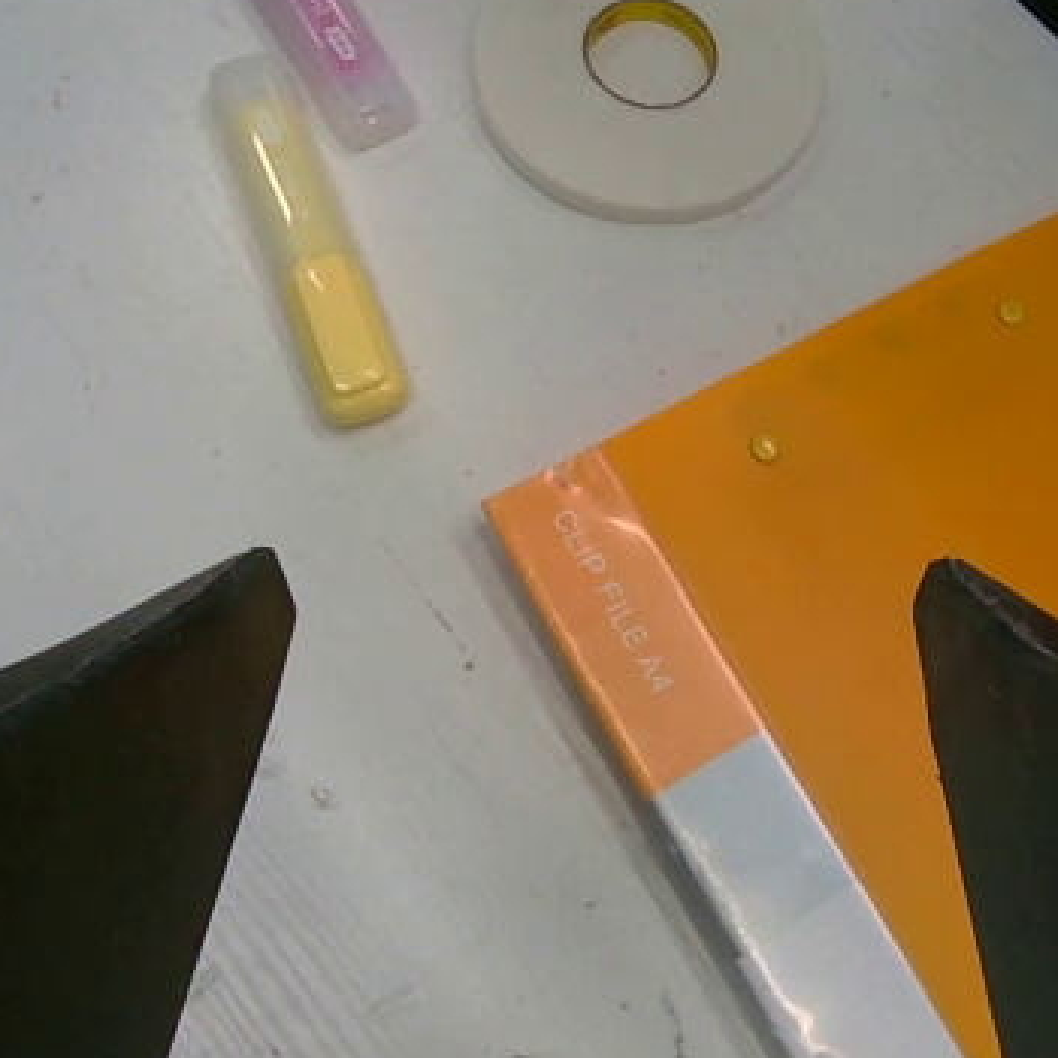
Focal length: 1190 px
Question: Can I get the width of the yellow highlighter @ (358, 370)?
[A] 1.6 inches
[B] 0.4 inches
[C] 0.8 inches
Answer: C

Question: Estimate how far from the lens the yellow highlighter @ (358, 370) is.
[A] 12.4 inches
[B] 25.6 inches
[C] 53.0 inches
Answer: A

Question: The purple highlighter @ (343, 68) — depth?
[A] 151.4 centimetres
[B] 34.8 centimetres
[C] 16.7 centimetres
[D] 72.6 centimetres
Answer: B

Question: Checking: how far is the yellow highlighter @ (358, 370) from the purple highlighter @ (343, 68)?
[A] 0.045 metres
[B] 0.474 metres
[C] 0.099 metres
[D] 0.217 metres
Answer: C

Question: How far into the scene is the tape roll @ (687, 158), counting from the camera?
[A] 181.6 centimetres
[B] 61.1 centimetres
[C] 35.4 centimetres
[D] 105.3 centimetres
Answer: C

